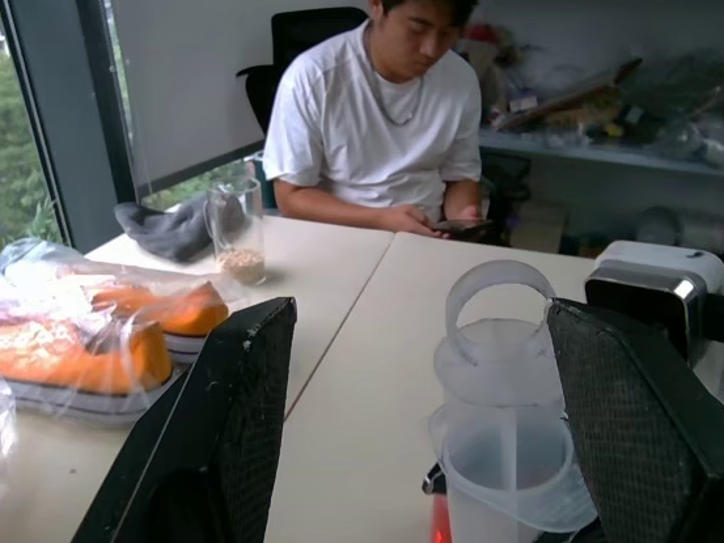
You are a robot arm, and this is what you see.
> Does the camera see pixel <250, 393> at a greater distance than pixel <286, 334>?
no
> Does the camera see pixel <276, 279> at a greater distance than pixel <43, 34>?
no
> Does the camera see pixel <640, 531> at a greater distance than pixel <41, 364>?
no
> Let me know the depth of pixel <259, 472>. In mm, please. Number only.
74
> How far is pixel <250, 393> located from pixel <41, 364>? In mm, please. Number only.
449
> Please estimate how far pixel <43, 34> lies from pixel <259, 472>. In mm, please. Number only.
1293
